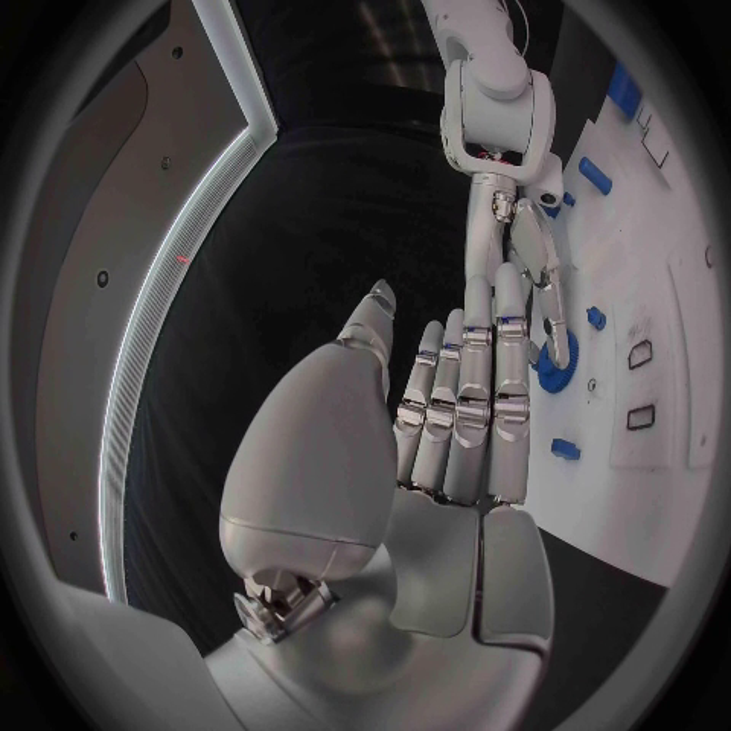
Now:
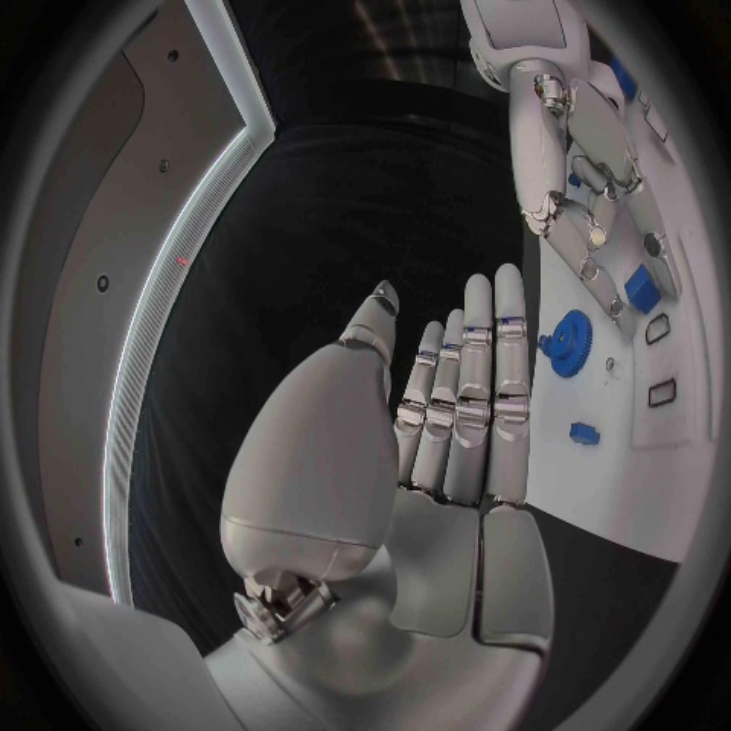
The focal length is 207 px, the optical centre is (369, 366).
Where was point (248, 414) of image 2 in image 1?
[246, 413]
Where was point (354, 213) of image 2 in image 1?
[352, 216]
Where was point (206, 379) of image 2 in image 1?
[205, 377]
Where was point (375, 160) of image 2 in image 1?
[375, 163]
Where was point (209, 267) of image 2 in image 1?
[209, 265]
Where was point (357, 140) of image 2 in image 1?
[357, 142]
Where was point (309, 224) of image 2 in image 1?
[309, 226]
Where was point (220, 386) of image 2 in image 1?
[218, 384]
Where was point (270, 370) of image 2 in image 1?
[268, 370]
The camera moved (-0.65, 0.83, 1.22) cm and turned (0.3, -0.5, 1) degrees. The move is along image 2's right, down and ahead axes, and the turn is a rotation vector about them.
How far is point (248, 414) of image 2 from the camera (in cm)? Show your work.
Same point in image 1: (246, 413)
Lens distortion: too large to triangulate
Estimated depth ~ 59.8 cm
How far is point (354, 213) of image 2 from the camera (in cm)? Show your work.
Same point in image 1: (352, 216)
Lens distortion: too large to triangulate
Estimated depth ~ 70.0 cm
